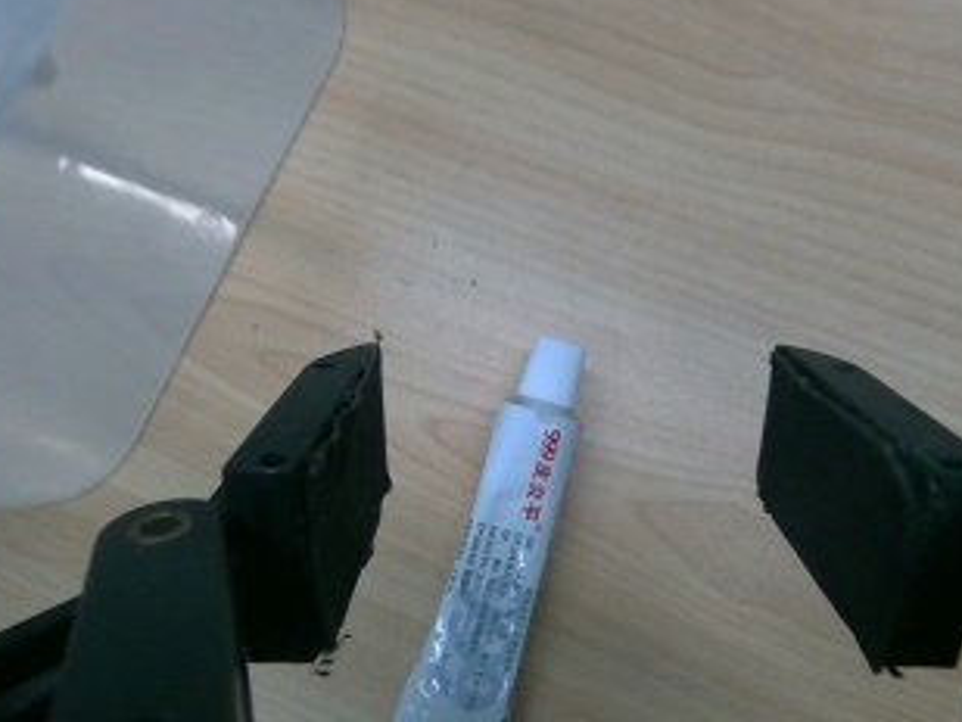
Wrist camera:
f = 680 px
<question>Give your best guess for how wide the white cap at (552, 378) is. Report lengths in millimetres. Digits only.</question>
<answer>13</answer>
